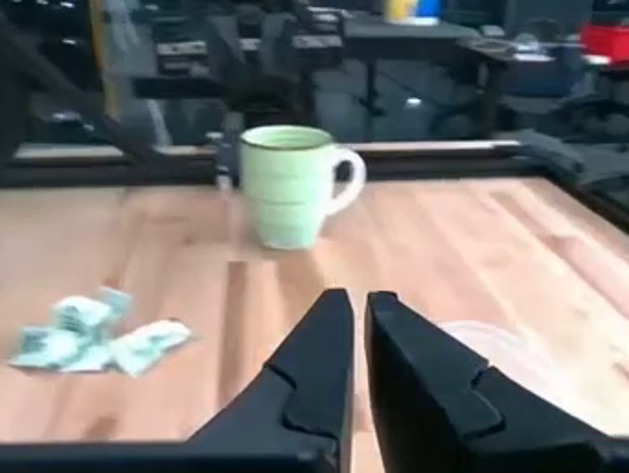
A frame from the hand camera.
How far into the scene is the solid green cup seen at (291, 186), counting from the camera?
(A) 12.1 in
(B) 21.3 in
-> B
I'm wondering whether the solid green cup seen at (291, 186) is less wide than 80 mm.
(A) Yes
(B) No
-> B
